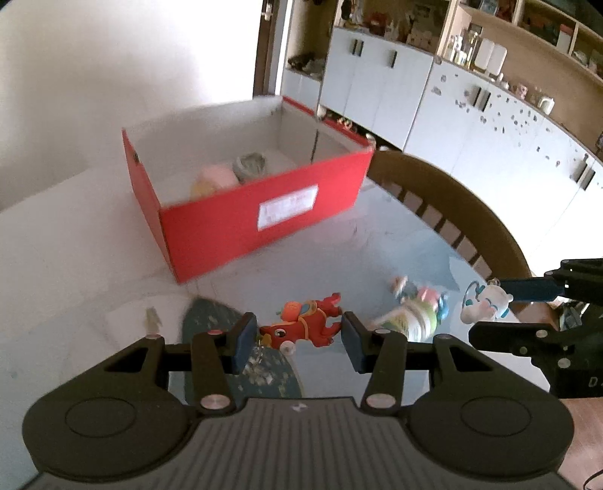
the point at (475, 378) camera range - 0.06 meters.
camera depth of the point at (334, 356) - 0.26 meters.
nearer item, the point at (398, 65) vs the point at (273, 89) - The point at (398, 65).
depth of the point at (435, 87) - 1.49 meters.
